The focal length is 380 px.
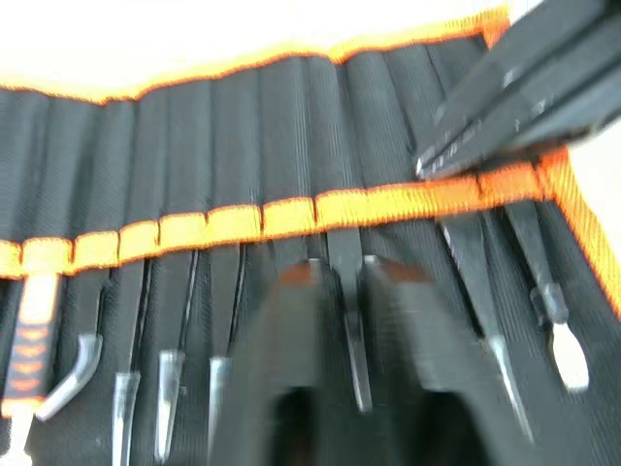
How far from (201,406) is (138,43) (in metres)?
0.15

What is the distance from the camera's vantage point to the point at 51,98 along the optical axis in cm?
14.2

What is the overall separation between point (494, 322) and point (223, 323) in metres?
0.07

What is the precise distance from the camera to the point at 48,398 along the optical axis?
0.10 metres

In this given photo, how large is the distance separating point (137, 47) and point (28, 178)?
0.246 ft

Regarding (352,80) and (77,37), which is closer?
(352,80)

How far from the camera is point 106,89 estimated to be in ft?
0.50

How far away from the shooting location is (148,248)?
0.373ft

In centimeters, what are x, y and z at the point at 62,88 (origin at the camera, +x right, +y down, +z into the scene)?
(-9.8, -5.6, 14.9)

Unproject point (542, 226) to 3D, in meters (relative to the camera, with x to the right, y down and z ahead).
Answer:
(0.064, -0.001, 0.104)

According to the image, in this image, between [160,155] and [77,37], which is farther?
[77,37]

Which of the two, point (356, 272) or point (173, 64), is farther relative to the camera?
point (173, 64)

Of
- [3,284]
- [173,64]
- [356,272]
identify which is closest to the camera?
[356,272]

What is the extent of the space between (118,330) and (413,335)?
84mm

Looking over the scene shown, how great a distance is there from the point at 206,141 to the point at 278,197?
0.04 m

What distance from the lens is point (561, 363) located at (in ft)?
0.29

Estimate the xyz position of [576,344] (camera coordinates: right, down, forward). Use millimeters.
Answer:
(66, 28, 94)

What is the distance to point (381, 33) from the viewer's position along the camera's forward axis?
0.458ft

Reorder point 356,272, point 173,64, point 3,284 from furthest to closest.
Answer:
point 173,64, point 3,284, point 356,272

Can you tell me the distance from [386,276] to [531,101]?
58 millimetres

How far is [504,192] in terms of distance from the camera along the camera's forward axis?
0.11 m

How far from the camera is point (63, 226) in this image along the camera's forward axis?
120 mm

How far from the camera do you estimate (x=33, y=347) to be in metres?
0.10
